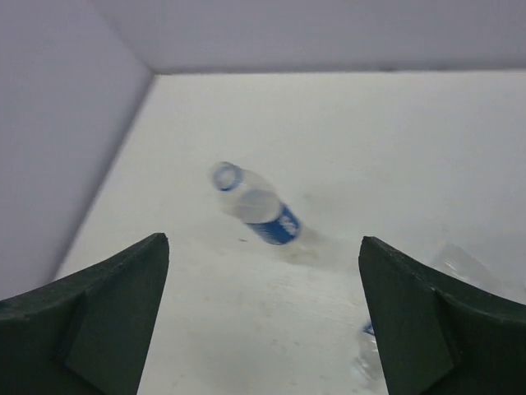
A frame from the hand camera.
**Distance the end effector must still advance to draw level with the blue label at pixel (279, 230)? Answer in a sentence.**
The remaining forward travel before the fingers are even with the blue label at pixel (279, 230) is 7.0 inches.

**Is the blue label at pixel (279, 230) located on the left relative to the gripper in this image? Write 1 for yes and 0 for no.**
0

